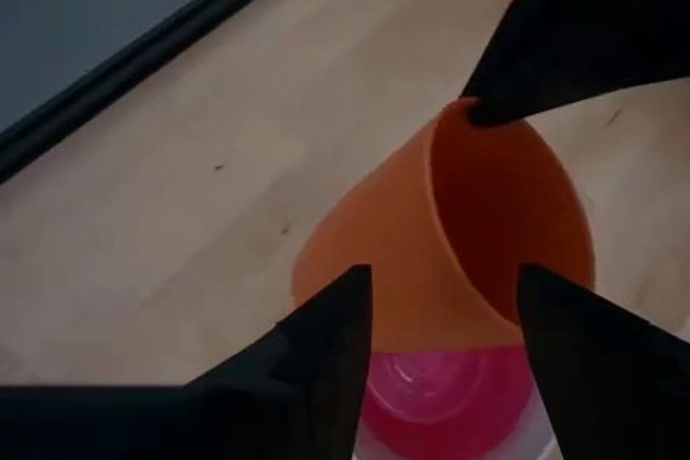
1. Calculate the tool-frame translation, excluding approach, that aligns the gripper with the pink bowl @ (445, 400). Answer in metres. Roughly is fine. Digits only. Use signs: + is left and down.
-0.02, 0.18
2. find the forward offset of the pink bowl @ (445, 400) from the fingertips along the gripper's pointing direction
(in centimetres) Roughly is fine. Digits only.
16
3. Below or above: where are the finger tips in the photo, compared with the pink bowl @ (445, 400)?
above
